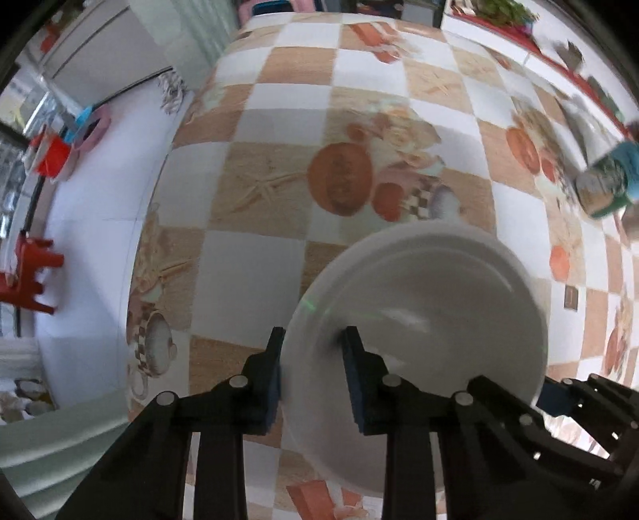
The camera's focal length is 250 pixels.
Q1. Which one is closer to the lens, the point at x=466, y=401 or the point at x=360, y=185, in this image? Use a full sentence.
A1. Between the point at x=466, y=401 and the point at x=360, y=185, the one more in the foreground is the point at x=466, y=401.

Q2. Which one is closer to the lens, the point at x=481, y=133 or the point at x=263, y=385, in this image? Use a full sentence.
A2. Between the point at x=481, y=133 and the point at x=263, y=385, the one more in the foreground is the point at x=263, y=385.

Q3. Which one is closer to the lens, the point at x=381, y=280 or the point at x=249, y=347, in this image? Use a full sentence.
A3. Between the point at x=381, y=280 and the point at x=249, y=347, the one more in the foreground is the point at x=381, y=280.

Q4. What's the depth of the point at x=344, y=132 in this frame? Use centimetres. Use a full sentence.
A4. The image puts the point at x=344, y=132 at a depth of 14.9 cm.

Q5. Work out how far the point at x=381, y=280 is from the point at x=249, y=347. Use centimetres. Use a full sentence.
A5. The distance separating the point at x=381, y=280 and the point at x=249, y=347 is roughly 8.3 cm.

